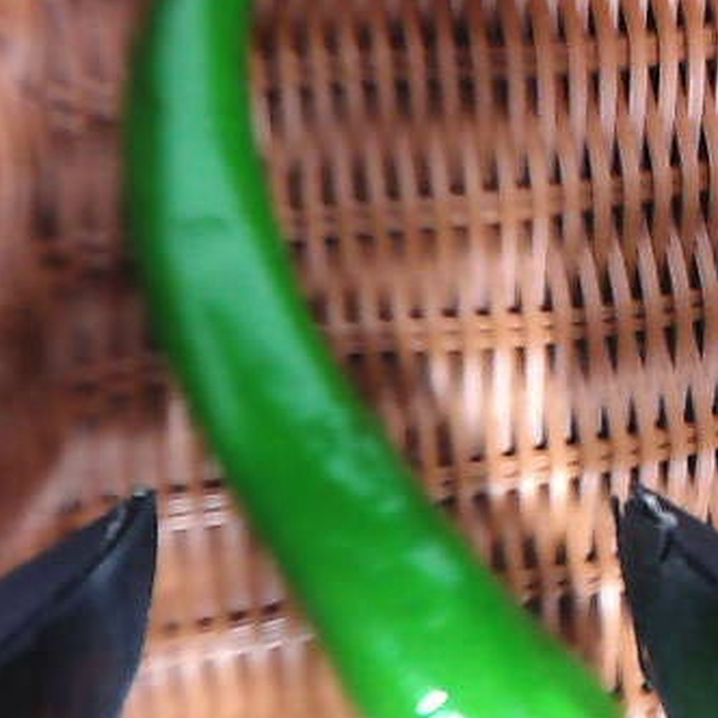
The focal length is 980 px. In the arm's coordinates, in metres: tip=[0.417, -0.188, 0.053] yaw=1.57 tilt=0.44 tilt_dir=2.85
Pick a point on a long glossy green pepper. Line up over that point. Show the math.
Long glossy green pepper: at (310, 450)
Spot straight below the gripper: (391, 521)
Error right in the image: about -0.011 m
Error up in the image: about 0.010 m
Image right, in the arm's axes = (cos(yaw), sin(yaw)) = (cos(1.57), sin(1.57)) = (0.001, 1.000)
Image up, in the arm's axes = (-sin(yaw), cos(yaw)) = (-1.000, 0.001)
Move = error right * image right + error up * image up = -0.011 * (0.001, 1.000) + 0.010 * (-1.000, 0.001) = (-0.010, -0.011) m
Target = tip + move = (0.417, -0.188) + (-0.010, -0.011) = (0.407, -0.199) m
Distance to move = sqrt((-0.010)^2 + (-0.011)^2) = 0.015 m
Lined up already (within 0.02 m)? 0.015 < 0.02, so yes
